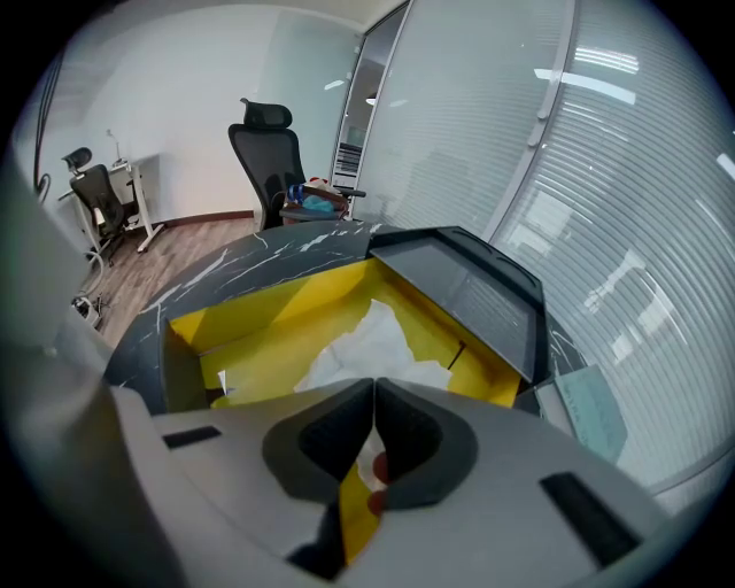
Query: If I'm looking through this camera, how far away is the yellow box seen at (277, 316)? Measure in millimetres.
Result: It's about 157 mm away.
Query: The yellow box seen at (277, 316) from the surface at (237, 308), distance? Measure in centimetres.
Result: I get 4.1 cm.
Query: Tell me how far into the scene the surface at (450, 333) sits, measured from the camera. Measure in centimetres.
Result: Approximately 20.0 cm.
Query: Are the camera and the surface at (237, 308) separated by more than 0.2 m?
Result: no
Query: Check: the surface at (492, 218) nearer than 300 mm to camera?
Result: no
